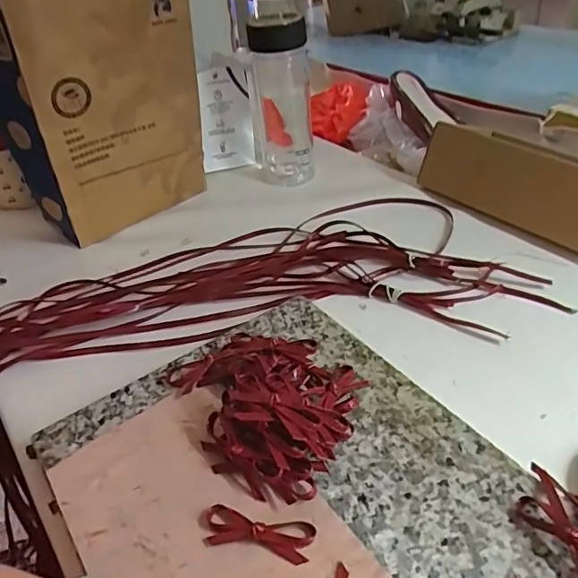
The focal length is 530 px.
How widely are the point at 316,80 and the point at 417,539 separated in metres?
1.042

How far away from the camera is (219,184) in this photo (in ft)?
2.708

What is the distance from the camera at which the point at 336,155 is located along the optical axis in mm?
871

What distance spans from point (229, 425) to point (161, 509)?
0.247 feet

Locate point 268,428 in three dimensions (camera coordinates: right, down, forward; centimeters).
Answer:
(-1.4, 10.0, 37.9)

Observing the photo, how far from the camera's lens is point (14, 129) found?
613mm

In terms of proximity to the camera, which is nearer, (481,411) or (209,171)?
(481,411)

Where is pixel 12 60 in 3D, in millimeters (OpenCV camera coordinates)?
(-284, -235, 542)

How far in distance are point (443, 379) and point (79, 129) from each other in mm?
490

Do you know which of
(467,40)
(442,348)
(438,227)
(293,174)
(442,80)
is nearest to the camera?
(442,348)

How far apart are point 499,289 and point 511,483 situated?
248 mm

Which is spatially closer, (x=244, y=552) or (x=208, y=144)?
(x=244, y=552)

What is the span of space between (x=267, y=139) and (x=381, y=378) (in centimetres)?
54.1

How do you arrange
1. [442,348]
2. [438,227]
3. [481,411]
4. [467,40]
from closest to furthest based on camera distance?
[481,411] < [442,348] < [438,227] < [467,40]

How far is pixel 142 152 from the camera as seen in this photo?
695 mm

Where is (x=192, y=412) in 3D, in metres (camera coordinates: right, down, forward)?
(-0.079, 0.102, 0.435)

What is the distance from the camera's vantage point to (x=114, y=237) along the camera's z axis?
707 millimetres

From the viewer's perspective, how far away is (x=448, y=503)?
14.15 inches

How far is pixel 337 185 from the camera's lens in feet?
2.587

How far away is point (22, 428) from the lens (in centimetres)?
51.6

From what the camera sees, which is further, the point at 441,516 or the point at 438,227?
the point at 438,227

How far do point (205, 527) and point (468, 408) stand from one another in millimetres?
238

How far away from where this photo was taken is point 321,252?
2.082 feet
